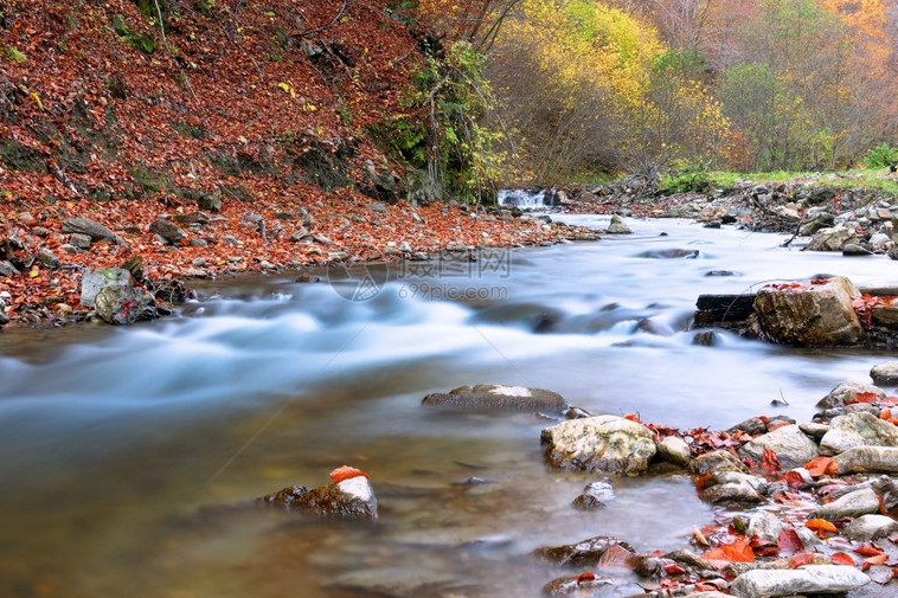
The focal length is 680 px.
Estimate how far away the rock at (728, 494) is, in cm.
299.6
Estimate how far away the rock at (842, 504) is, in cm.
264.6
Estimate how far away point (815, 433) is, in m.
3.51
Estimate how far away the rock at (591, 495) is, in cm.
312.1
